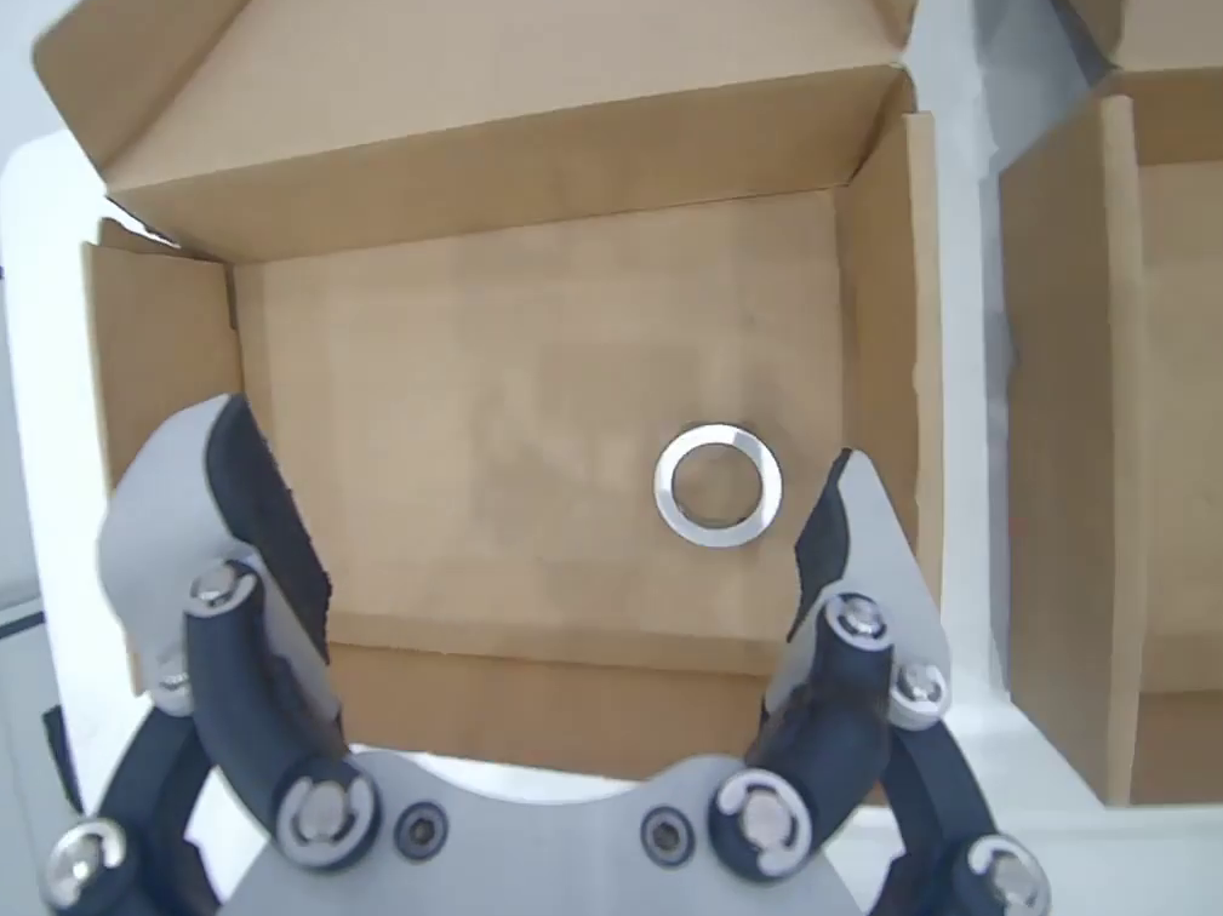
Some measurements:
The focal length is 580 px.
> Ignore everything else; how wide is the metal flanged bushing seen at (710,435)?
(a) 0.049 m (b) 0.224 m (c) 0.105 m (d) 0.477 m
a
> distance from camera to the metal flanged bushing seen at (710,435)?
(a) 0.232 m (b) 0.112 m (c) 0.054 m (d) 0.479 m
a
